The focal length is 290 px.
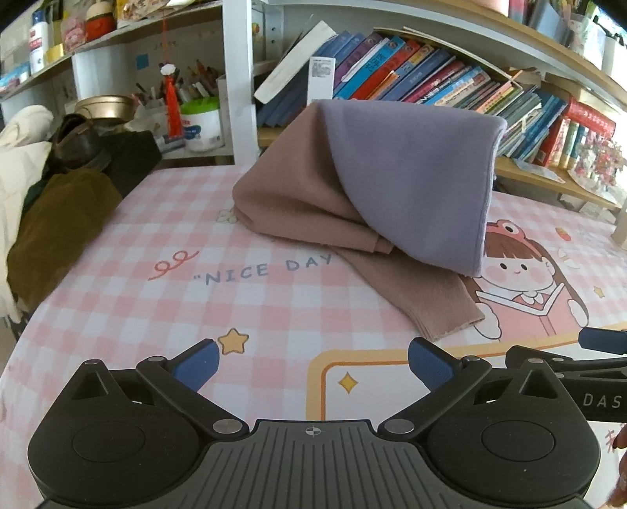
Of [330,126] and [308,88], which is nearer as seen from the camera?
[330,126]

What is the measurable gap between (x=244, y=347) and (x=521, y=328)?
263 mm

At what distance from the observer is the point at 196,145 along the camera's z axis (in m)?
0.497

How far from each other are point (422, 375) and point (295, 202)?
220mm

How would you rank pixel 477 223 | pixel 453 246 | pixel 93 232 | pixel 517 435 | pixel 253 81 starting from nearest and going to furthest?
pixel 517 435 < pixel 477 223 < pixel 453 246 < pixel 93 232 < pixel 253 81

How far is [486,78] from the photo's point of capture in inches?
15.66

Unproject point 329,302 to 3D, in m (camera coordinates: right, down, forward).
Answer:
(0.013, 0.028, 0.259)

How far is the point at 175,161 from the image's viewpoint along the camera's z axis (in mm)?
518

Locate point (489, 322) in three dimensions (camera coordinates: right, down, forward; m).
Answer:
(0.168, 0.050, 0.243)

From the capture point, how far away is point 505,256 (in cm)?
31.6

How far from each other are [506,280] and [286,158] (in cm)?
27.4

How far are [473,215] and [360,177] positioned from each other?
0.354 ft

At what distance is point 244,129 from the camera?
0.424 metres

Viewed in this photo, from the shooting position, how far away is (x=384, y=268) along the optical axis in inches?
11.00

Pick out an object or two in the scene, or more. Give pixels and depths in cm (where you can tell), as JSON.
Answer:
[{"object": "dark olive garment", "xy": [59, 231]}, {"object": "brown shoe", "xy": [77, 139]}, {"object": "ribbed sleeve cuff", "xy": [443, 313], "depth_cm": 24.1}, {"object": "pen cup", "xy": [202, 123], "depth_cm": 46.8}, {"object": "pink checked tablecloth", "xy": [118, 298], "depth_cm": 25.0}]

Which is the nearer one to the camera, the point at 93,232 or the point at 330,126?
the point at 330,126

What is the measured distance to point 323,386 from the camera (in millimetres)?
201

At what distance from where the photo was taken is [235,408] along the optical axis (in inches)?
7.28
